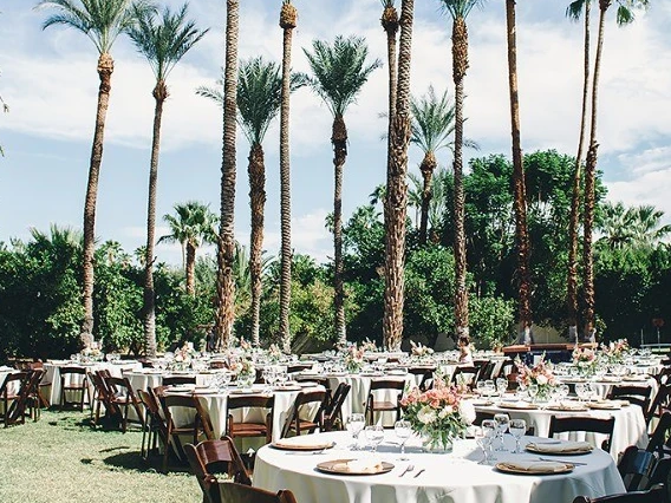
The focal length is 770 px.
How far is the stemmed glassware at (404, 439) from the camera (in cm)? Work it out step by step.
Edge pixels: (398, 420), (405, 453)
Actual size ≈ 22.9 cm
Size in the image = √((405 - 398)² + (453 - 420)²) = 34 px
Depth = focal length × actual size / size in the image = 770 × 22.9 / 34 = 518.6 cm
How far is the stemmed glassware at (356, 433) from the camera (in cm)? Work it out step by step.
Edge pixels: (359, 413), (351, 447)
Actual size ≈ 23.7 cm
Size in the image = √((359 - 351)² + (447 - 413)²) = 35 px
Depth = focal length × actual size / size in the image = 770 × 23.7 / 35 = 521.4 cm
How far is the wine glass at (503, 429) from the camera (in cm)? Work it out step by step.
Edge pixels: (502, 413), (502, 451)
Actual size ≈ 23.0 cm
Size in the image = 451 - 413 = 38 px
Depth = focal length × actual size / size in the image = 770 × 23.0 / 38 = 466.1 cm
